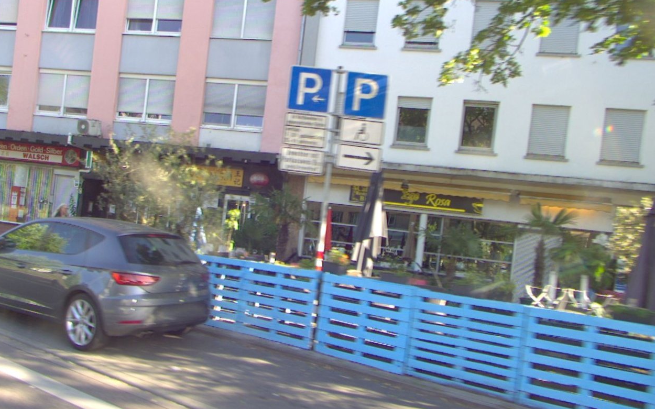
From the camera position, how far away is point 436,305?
19.8 ft

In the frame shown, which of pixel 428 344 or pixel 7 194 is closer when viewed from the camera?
pixel 428 344

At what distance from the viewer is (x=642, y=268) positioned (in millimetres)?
6877

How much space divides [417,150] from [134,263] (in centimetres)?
1219

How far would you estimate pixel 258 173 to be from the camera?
55.4ft

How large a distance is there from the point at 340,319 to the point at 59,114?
16.0 metres

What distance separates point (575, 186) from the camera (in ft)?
49.3

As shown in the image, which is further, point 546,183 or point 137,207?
point 546,183

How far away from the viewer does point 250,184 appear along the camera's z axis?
17.1m

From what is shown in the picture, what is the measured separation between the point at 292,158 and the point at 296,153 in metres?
0.08

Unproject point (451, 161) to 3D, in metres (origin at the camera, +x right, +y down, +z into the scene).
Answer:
(3.72, -1.23, 16.40)

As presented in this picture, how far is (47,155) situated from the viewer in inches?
701

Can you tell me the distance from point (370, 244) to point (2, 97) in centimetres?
2020

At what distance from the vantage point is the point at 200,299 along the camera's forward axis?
6.18m

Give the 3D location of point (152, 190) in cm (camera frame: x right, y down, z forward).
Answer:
(-280, -22, 804)

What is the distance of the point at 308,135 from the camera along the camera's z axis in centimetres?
720

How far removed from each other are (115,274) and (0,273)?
2016 mm

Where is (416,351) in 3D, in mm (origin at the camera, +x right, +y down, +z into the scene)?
(1032, 1664, 6079)

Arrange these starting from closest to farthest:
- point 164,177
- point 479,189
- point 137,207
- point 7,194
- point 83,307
1. point 83,307
2. point 137,207
3. point 164,177
4. point 479,189
5. point 7,194

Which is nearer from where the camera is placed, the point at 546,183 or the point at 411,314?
the point at 411,314

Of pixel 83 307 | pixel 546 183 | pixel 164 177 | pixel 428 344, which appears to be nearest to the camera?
pixel 83 307

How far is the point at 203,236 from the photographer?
825 centimetres

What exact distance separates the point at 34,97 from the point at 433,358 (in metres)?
18.0
